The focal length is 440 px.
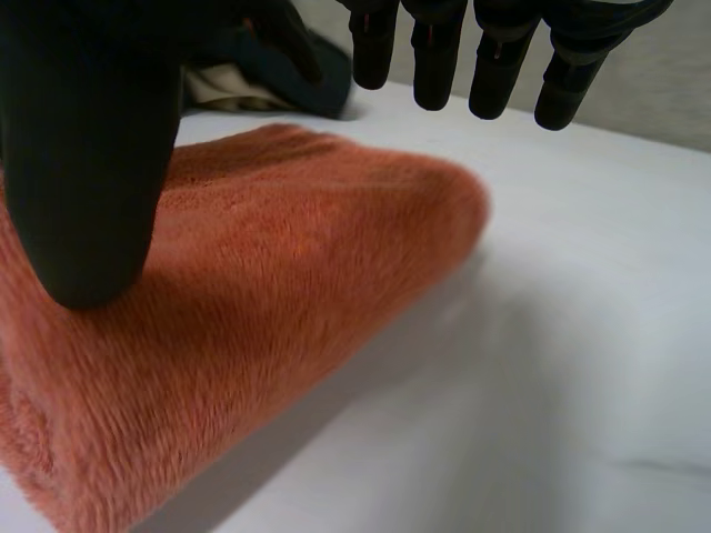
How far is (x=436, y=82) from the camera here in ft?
0.462

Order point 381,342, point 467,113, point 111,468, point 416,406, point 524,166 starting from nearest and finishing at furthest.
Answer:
point 111,468 → point 416,406 → point 381,342 → point 524,166 → point 467,113

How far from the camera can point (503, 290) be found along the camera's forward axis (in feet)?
0.749

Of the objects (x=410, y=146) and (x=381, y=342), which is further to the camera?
(x=410, y=146)

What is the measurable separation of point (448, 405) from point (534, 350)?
55 millimetres

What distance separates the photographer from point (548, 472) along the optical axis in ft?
0.470

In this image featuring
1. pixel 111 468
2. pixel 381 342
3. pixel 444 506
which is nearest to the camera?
pixel 111 468

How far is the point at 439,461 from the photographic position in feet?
0.474

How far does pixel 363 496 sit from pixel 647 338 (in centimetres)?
15.6

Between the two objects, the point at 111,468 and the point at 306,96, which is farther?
the point at 306,96

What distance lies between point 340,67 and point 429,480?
0.427 metres

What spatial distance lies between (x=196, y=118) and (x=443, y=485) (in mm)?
441

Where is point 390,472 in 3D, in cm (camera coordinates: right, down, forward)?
(1.3, 6.7, 14.0)

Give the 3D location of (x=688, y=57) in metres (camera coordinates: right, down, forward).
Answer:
(0.380, -0.232, 0.489)

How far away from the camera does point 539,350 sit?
192mm

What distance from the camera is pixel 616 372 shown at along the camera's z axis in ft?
0.600

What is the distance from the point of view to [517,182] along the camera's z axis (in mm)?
362

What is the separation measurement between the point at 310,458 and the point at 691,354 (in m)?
0.176

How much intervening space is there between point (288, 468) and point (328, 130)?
1.242ft

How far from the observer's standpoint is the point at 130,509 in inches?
4.25

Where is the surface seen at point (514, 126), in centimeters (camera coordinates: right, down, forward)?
(20.3, -17.0, 54.2)

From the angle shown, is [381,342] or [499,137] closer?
[381,342]

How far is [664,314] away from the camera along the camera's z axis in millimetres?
219
